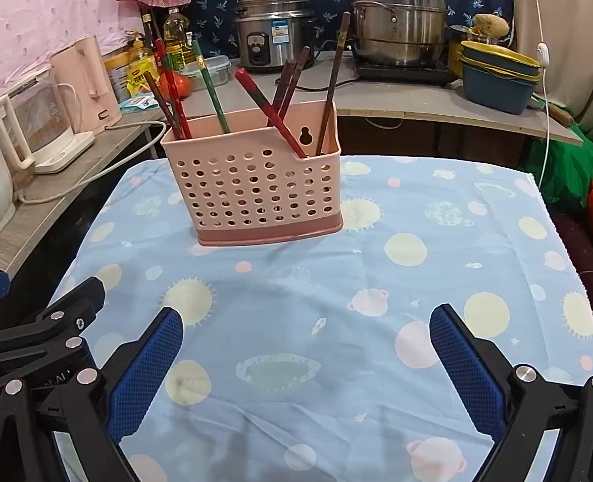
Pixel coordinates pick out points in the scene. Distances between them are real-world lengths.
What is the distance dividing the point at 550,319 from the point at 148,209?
1.875ft

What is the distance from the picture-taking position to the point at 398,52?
2.150 ft

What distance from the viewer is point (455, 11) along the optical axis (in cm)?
73.1

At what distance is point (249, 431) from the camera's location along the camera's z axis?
0.711 feet

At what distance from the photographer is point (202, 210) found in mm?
347

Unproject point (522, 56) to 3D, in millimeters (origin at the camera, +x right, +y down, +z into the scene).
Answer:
(617, -499, 551)

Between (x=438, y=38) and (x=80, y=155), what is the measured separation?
0.935 m

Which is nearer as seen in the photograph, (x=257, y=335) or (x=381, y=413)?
(x=381, y=413)

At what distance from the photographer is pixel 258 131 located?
0.274 metres

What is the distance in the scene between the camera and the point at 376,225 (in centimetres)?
37.2

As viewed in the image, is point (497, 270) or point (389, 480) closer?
point (389, 480)

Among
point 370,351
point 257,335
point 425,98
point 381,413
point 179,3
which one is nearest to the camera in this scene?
point 381,413

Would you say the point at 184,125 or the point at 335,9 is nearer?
the point at 184,125

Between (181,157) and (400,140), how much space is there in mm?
605

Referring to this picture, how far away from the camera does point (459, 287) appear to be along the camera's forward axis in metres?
0.292

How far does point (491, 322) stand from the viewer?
254 millimetres

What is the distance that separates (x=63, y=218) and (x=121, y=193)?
0.728ft

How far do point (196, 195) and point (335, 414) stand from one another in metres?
0.265

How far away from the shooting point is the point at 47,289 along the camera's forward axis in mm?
586

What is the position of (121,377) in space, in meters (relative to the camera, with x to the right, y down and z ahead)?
(-0.047, 0.037, 0.066)

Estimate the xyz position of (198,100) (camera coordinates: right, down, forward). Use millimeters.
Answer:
(-266, -372, 732)

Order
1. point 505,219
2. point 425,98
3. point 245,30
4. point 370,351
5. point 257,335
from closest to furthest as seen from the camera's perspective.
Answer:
1. point 370,351
2. point 257,335
3. point 505,219
4. point 425,98
5. point 245,30

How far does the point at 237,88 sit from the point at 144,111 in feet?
0.872
